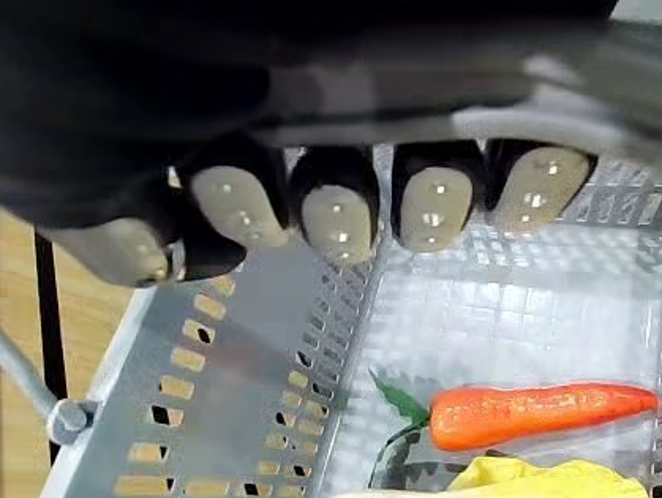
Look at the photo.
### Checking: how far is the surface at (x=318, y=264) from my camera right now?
31.2cm

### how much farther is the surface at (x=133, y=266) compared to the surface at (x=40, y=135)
3.1cm

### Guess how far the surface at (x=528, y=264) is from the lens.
34.9cm

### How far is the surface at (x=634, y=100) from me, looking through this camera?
6.1cm

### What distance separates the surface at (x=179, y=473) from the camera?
22.8cm

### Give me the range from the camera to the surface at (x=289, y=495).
30.7cm

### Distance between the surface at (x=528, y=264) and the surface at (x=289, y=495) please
23.5cm

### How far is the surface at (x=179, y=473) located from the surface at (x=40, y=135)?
21.3cm

